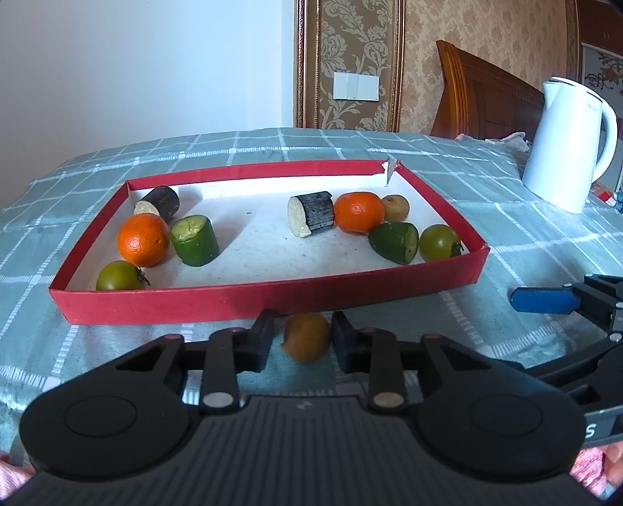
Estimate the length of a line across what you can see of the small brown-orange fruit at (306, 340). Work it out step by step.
Physical size ≈ 2.7 cm
Opposite edges: (301, 363), (313, 312)
Apparent size = sqrt((313 - 301)^2 + (363 - 312)^2) = 52 px
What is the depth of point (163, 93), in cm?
68.7
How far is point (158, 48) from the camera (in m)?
0.605
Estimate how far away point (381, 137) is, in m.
0.588
